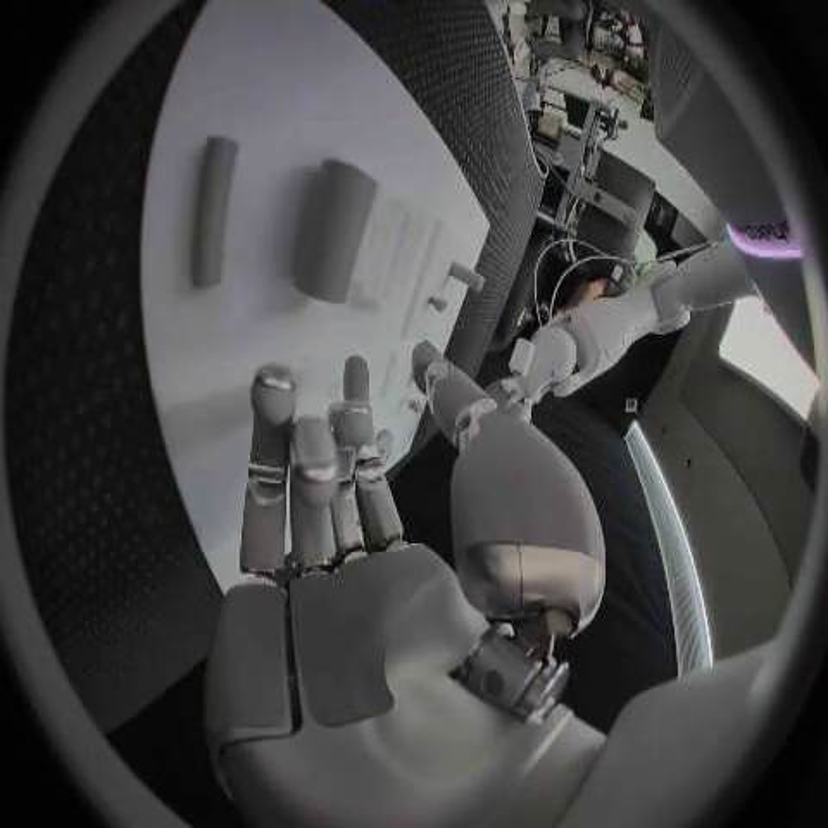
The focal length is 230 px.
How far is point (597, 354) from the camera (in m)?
0.289
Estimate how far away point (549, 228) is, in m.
0.971
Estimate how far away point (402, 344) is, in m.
0.262
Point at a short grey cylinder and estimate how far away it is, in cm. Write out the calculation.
Position in the image: (332, 232)
Endpoints: (313, 297), (351, 166)
Span in pixels = √((351 − 313)² + (297 − 166)²) = 136 px
True span ≈ 5.7 cm
Depth = focal length × true span / span in pixels = 230 × 5.7 / 136 = 9.6 cm
